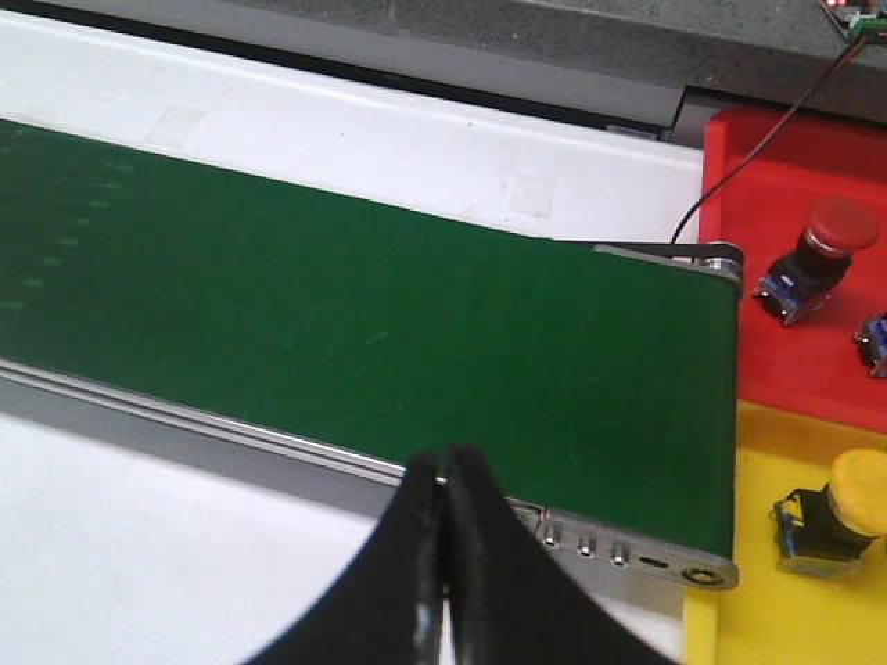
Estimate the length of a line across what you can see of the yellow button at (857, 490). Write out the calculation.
True size ≈ 3.5 cm
Edges: (857, 449), (857, 532)
Size in the image = 532 − 449 = 83 px
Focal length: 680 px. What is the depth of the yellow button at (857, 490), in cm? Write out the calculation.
Depth = focal length × true size / size in the image = 680 × 3.5 / 83 = 28.7 cm
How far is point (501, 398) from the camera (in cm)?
31.1
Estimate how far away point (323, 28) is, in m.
0.535
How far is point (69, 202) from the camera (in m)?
0.376
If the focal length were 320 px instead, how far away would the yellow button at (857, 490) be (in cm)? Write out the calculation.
Depth = focal length × true size / size in the image = 320 × 3.5 / 83 = 13.5 cm
